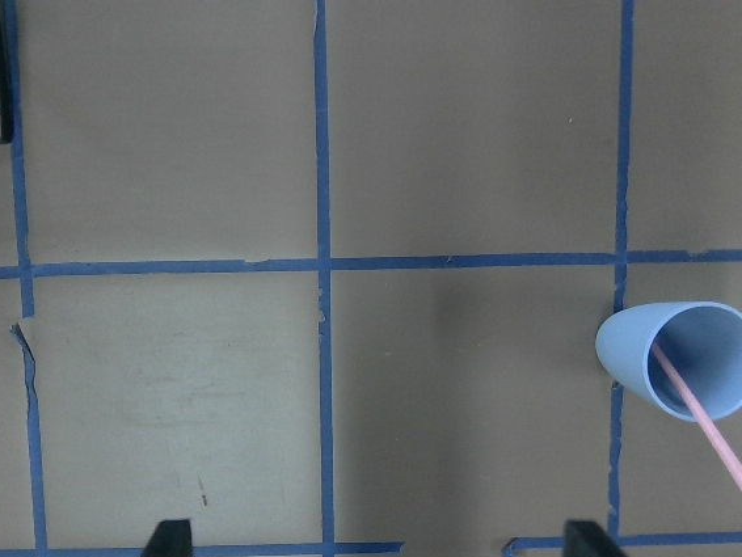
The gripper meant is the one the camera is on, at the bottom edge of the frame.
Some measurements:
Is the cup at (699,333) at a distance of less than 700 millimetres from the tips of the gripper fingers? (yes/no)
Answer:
yes
